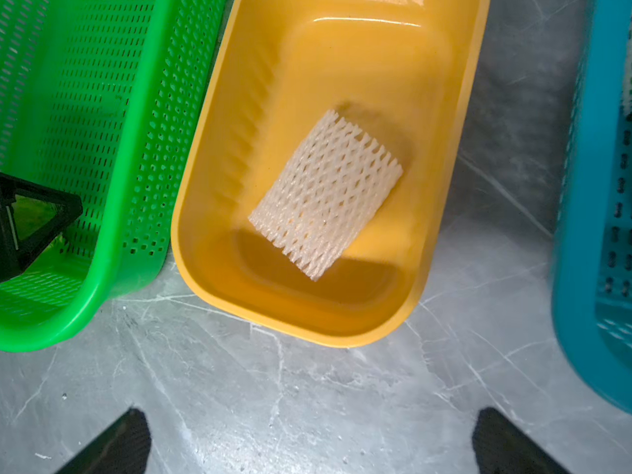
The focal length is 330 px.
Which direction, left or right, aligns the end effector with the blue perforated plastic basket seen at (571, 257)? Right.
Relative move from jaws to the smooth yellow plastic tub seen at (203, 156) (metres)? 0.068 metres to the left, then 0.035 metres up, then 0.161 metres forward.
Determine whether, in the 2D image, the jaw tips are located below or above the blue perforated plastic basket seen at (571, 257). Below.
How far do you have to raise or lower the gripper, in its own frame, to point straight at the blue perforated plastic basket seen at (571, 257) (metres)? 0.025 metres up.
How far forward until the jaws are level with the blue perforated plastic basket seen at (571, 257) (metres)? 0.049 metres.
